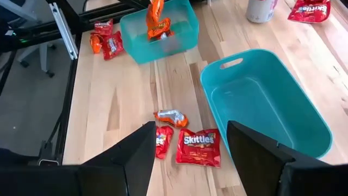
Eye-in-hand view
Query: How much space is there between your fingertips and the big teal bin at <261, 104>, in millimetres? Just the number.
Result: 298
